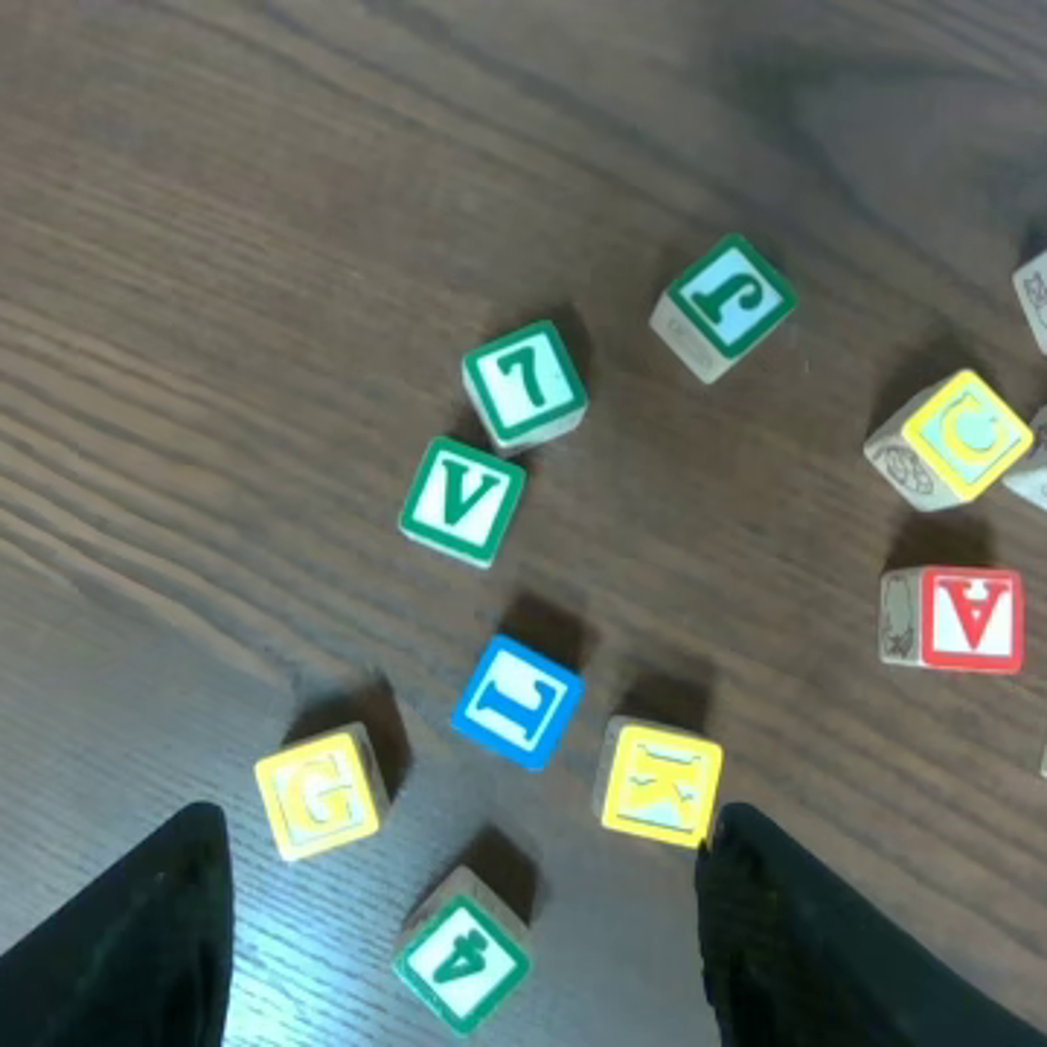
Question: distance camera the green cube at pixel (524, 388)
I need it in metres. Just the number.
Answer: 0.283

Question: Does a 0.02 m opening suffice to grasp the green cube at pixel (524, 388) across its width?
Answer: No

Question: Can the hand, opened 0.08 m, get around the yellow block at pixel (318, 780)?
Answer: Yes

Question: How far is the yellow block at pixel (318, 780) from the blue block at pixel (524, 693)? I need it in metres. Just the number.
Answer: 0.065

Question: Give me the width of the blue block at pixel (524, 693), please. I need it in metres. Just the number.
Answer: 0.030

Question: Give the depth of the blue block at pixel (524, 693) relative to the camera. I need it in metres. Just the number.
Answer: 0.273

Question: Give me the depth of the yellow block at pixel (318, 780). I need it in metres. Just the number.
Answer: 0.272

